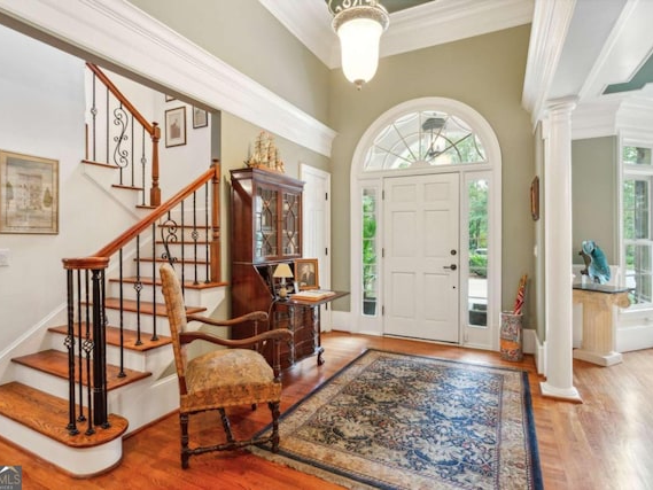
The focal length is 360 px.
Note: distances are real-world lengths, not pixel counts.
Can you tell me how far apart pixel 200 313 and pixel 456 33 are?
4479 millimetres

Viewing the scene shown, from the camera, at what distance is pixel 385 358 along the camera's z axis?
4.06 m

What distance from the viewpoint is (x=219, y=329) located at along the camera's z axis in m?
3.26

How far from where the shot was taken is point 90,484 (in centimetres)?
196

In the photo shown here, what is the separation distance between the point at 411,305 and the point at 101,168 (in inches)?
157

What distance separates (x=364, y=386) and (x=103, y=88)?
4.64 metres

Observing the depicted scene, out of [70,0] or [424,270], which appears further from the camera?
[424,270]

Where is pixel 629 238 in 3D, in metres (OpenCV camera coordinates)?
(3.78, -0.09, 4.67)

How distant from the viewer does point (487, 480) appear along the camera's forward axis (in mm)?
2043

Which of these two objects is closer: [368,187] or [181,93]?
[181,93]

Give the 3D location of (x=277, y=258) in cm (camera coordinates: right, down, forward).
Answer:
(-49, 14, 362)

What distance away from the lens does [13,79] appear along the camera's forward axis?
2.91m

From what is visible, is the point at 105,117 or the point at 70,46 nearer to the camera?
the point at 70,46

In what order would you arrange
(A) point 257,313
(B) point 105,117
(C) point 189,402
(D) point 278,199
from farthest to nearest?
(B) point 105,117
(D) point 278,199
(A) point 257,313
(C) point 189,402

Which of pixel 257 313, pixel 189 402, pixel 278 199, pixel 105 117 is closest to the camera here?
pixel 189 402

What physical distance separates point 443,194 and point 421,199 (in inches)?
11.0

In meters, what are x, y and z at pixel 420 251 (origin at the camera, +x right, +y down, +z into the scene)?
(1.24, 0.09, 4.88)

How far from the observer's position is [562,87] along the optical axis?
9.68 ft

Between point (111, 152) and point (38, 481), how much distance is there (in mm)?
3765

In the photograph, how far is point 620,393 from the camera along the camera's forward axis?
3.23m

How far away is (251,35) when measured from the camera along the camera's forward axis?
3711 millimetres

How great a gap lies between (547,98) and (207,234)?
3.10 m

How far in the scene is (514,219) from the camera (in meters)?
4.42
